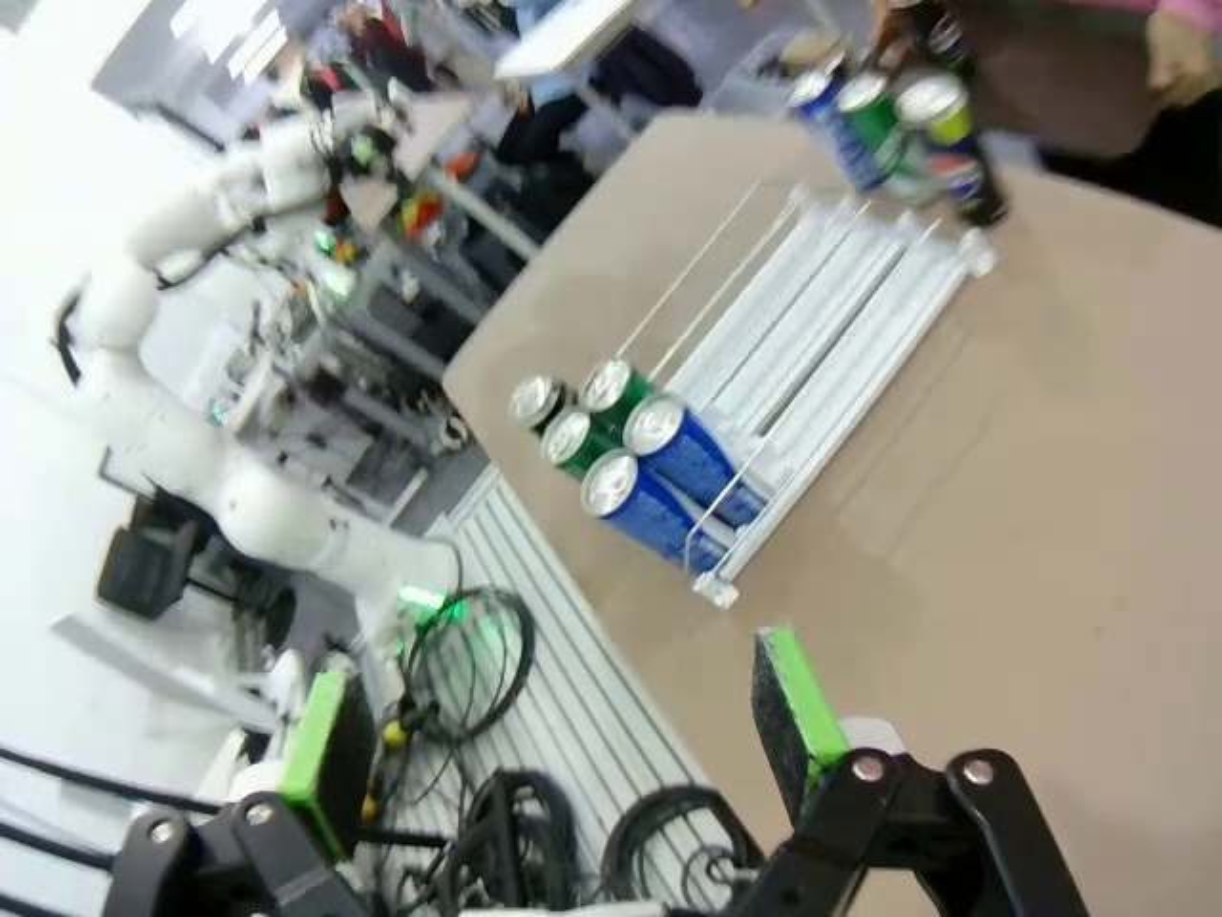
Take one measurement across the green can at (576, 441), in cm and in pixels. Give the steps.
Actual size ≈ 4.6 cm
Edge pixels: (553, 465), (593, 425)
Size in the image = √((593 − 553)² + (465 − 425)²) = 57 px
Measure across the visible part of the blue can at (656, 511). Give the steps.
Actual size ≈ 4.6 cm
Edge pixels: (635, 539), (674, 489)
Size in the image = √((674 − 635)² + (539 − 489)²) = 63 px
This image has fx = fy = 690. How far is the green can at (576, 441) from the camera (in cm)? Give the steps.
Depth = focal length × actual size / size in the image = 690 × 4.6 / 57 = 55.7 cm
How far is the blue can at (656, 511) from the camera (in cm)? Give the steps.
Depth = focal length × actual size / size in the image = 690 × 4.6 / 63 = 50.4 cm
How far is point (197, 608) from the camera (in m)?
3.172
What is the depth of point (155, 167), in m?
2.980
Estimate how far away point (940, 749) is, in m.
0.389
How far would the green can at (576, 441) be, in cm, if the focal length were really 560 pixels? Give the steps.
Depth = focal length × actual size / size in the image = 560 × 4.6 / 57 = 45.2 cm
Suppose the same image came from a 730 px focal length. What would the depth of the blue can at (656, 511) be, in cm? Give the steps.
Depth = focal length × actual size / size in the image = 730 × 4.6 / 63 = 53.3 cm
